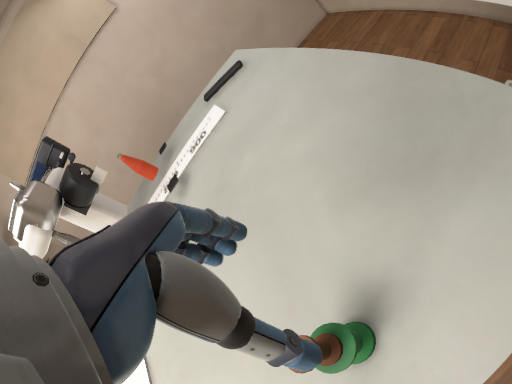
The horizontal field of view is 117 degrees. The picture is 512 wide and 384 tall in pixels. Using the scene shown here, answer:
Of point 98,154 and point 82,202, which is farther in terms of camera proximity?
point 98,154

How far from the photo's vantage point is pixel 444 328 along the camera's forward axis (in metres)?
0.189

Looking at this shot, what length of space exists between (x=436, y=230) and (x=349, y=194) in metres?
0.143

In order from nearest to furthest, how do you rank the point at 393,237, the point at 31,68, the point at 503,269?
the point at 503,269 < the point at 393,237 < the point at 31,68

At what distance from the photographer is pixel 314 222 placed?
38.2cm

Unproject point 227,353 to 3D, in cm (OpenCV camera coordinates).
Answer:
(-5.1, 28.8, 38.1)

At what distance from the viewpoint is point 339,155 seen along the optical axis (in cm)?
40.0

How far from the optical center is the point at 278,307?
358 millimetres

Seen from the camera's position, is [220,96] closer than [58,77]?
Yes

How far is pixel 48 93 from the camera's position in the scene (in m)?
1.449

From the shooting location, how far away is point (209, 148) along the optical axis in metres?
0.764

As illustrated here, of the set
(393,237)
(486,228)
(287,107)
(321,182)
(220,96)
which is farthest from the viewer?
(220,96)

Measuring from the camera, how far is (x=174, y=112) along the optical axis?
6.795ft

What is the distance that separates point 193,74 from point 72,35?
1.135 m

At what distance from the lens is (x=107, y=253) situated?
61 millimetres

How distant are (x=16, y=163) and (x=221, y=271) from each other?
2.399 m

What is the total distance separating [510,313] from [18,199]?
1.019 meters

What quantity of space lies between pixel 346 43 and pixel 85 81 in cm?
216.4

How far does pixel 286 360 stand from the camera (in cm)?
9.2

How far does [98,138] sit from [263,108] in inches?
73.94

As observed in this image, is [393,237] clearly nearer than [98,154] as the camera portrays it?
Yes

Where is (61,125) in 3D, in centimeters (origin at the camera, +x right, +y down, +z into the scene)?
(-167.2, -57.2, 164.4)

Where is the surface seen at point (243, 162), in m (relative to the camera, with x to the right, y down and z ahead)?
(-0.030, -0.070, 0.594)
